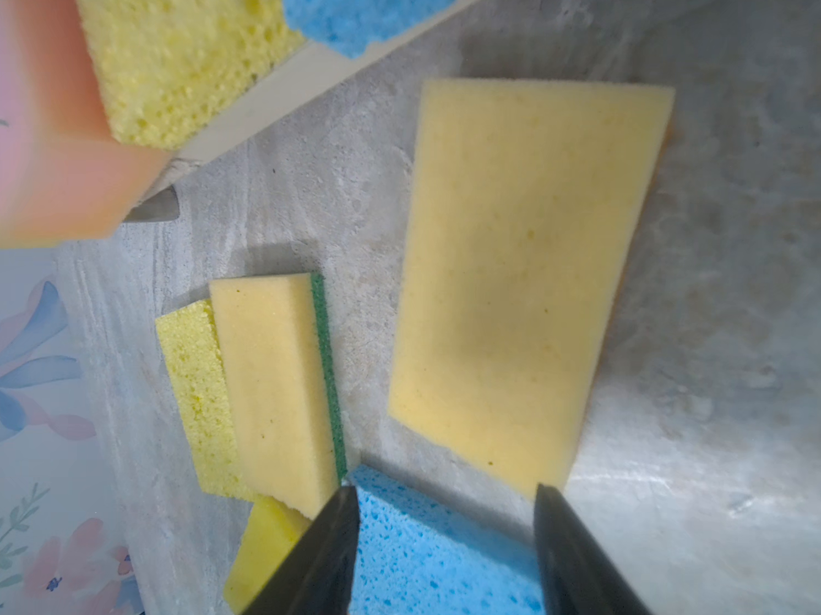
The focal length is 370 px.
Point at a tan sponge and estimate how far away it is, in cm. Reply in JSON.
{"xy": [516, 280], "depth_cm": 11.1}
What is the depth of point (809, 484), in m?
0.099
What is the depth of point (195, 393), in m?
0.243
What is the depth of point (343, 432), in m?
0.197
